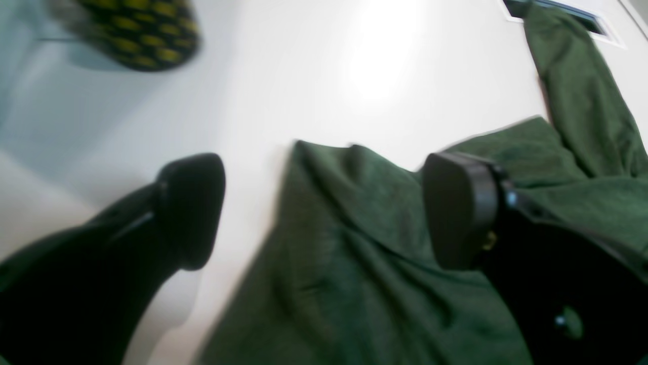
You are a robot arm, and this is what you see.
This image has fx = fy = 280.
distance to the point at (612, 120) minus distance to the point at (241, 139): 6.0 cm
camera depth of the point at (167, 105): 23.5 cm
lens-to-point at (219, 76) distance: 25.8 cm
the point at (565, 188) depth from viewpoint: 24.4 cm
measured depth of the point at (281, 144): 23.5 cm
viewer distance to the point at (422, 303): 18.9 cm
